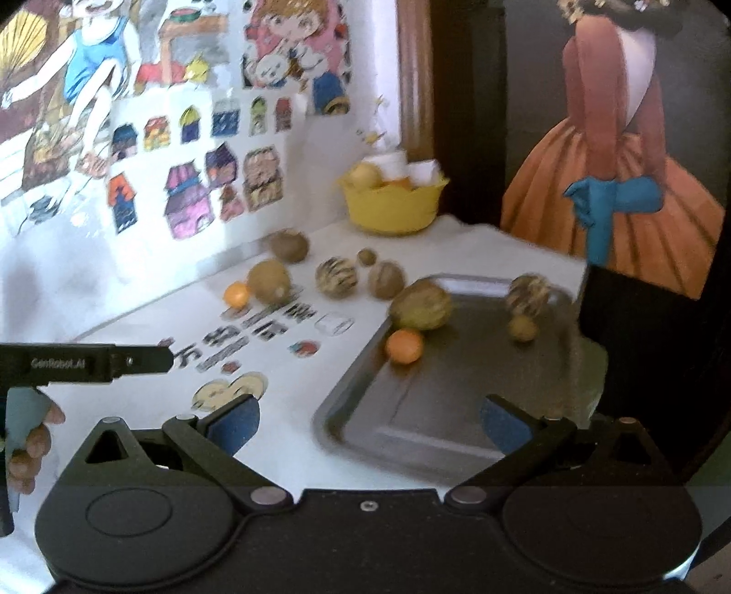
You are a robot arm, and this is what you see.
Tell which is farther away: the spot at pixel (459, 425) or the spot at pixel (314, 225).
The spot at pixel (314, 225)
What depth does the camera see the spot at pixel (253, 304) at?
42.7 centimeters
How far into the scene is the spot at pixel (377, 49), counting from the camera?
59.1 centimeters
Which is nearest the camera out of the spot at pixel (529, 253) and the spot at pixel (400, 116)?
The spot at pixel (529, 253)
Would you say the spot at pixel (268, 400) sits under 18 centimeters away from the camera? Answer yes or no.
No
